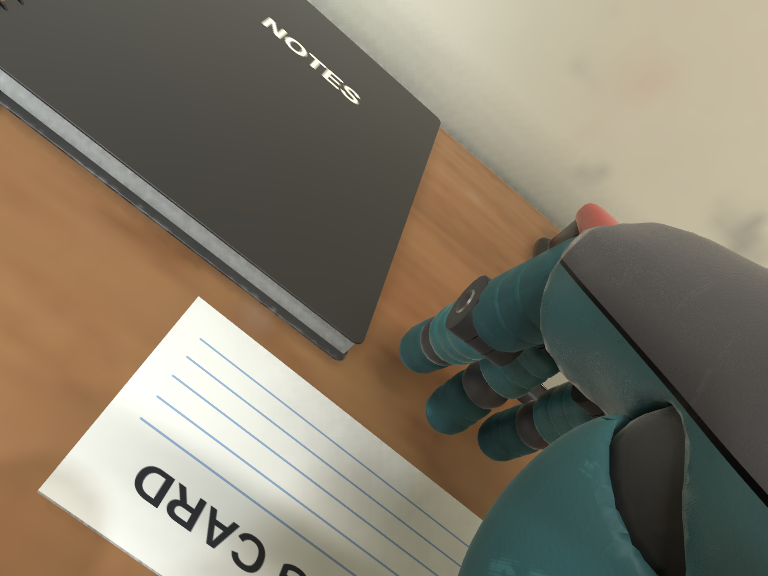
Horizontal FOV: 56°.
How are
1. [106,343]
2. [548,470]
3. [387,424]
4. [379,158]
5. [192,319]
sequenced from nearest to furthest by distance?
1. [548,470]
2. [106,343]
3. [192,319]
4. [387,424]
5. [379,158]

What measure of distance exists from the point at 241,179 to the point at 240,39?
3.65 inches

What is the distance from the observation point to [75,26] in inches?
9.28

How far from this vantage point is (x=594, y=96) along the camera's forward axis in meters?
0.424

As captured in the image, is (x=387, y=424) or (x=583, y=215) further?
(x=583, y=215)

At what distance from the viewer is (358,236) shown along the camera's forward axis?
0.271 metres

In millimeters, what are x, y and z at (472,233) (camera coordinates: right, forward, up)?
(45, 369, 28)

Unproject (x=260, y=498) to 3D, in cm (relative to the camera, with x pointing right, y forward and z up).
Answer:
(-3.1, 18.2, -5.3)

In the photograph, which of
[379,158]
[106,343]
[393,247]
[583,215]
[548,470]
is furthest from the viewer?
[583,215]

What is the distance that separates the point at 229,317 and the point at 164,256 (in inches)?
1.03

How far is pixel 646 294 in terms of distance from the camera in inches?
3.83

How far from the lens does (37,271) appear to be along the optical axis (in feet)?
0.601

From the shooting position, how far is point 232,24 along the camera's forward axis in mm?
309

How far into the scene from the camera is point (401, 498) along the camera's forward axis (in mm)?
215

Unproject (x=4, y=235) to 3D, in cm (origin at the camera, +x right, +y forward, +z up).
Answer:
(-9.5, 18.3, 1.3)

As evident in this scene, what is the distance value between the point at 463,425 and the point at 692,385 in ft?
0.422

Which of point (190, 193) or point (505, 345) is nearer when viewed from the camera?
point (505, 345)

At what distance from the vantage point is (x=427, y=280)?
310 mm

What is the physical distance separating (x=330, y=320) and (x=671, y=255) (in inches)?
5.46

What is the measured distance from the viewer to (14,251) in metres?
0.182

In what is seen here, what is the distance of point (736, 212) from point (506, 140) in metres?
0.150

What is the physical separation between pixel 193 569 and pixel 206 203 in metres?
0.110

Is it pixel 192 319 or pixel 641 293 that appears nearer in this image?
pixel 641 293
